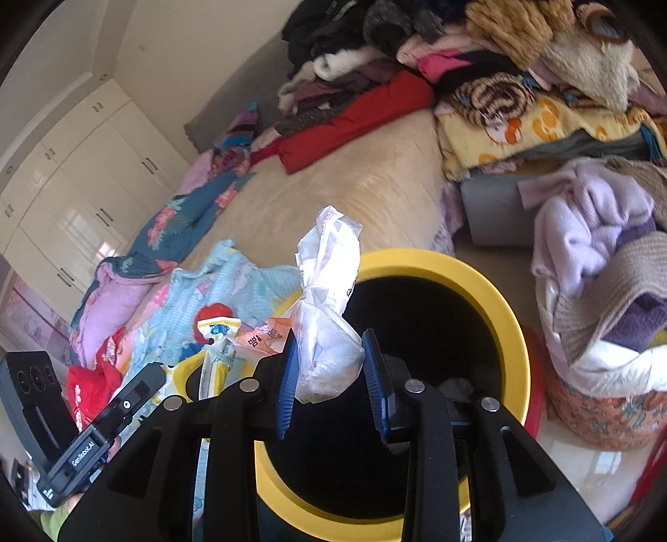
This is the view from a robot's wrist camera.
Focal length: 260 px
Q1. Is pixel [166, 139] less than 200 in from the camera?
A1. Yes.

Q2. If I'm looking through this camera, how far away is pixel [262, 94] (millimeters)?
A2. About 1276 mm.

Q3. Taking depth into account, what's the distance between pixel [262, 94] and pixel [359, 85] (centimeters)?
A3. About 99.4 cm.

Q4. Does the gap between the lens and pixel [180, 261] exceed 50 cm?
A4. Yes.

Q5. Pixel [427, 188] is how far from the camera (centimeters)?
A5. About 56.3 cm.

